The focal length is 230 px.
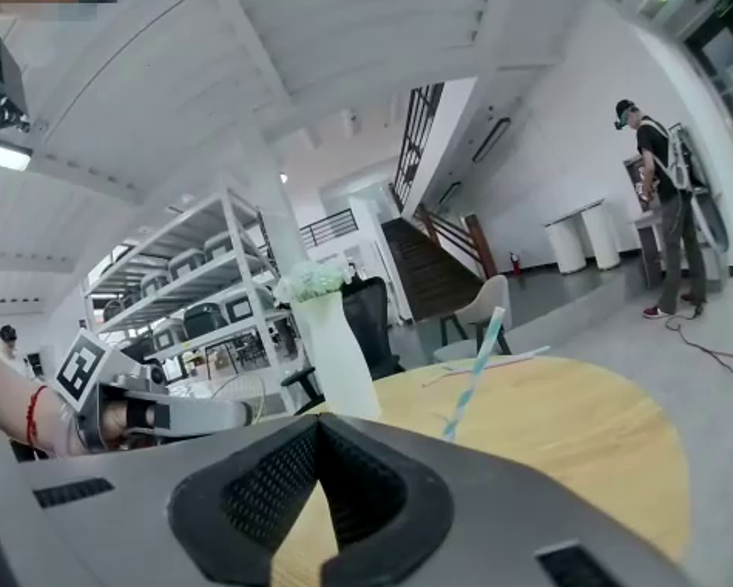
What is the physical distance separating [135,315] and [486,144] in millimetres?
5260

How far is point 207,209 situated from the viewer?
1332 mm

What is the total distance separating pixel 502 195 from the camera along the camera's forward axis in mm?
4277

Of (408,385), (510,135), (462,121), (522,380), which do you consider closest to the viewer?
(522,380)

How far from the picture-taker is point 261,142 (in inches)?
69.84

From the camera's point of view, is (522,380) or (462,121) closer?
(522,380)

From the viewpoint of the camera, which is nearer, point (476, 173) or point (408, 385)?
point (408, 385)

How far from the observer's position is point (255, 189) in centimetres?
176.3

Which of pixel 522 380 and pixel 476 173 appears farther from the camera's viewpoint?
pixel 476 173

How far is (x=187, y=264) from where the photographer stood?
140.7cm

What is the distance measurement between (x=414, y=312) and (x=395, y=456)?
13.491 feet

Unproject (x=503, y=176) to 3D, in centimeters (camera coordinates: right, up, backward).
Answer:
(264.5, 215.9, -399.7)

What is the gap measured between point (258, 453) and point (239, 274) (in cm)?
193.9

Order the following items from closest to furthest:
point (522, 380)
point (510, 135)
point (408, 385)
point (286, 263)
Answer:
point (522, 380)
point (408, 385)
point (286, 263)
point (510, 135)

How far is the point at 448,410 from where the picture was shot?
1.202 ft

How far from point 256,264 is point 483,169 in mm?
4933

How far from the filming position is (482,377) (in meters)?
0.44

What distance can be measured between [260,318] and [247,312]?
0.23 metres

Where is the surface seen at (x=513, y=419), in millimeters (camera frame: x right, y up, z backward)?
(210, -169, -285)

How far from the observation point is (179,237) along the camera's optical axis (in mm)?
1448

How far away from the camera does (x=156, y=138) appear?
139.3 cm

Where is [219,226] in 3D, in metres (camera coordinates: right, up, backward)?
(-1.174, 0.567, -1.623)

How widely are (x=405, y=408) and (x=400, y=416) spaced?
1.19 inches
